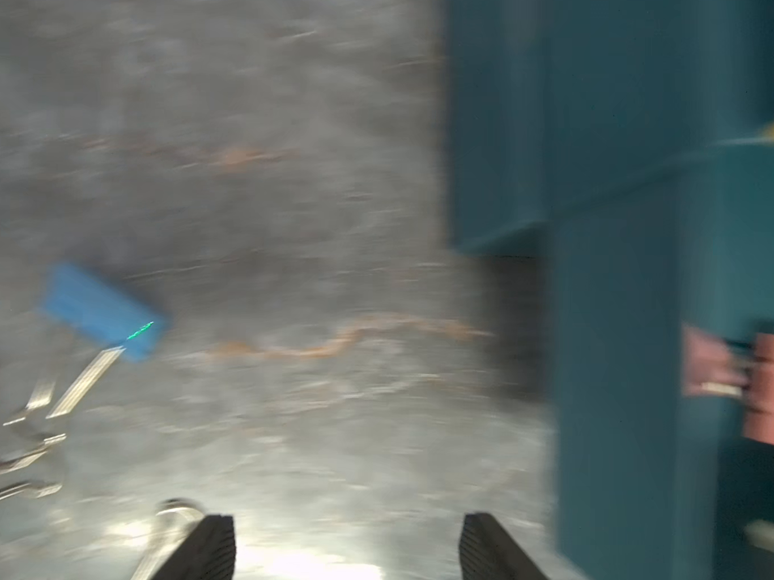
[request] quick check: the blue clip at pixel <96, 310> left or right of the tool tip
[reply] Left
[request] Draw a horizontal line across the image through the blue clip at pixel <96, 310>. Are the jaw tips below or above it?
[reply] Below
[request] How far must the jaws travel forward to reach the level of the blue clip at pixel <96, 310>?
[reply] 0.10 m
